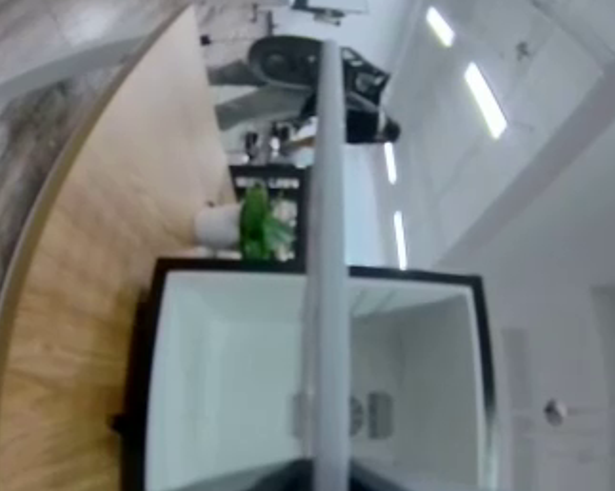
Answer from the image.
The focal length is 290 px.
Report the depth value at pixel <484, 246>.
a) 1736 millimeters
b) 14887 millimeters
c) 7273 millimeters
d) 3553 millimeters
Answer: a)
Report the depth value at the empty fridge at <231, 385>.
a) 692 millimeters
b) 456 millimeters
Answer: b)
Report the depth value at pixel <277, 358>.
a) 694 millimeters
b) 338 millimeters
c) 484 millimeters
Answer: c)
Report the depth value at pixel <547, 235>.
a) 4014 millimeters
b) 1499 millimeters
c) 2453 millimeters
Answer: b)
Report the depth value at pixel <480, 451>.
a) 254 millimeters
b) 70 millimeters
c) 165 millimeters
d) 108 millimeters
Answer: a)
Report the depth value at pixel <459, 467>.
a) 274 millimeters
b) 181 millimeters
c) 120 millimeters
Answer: a)
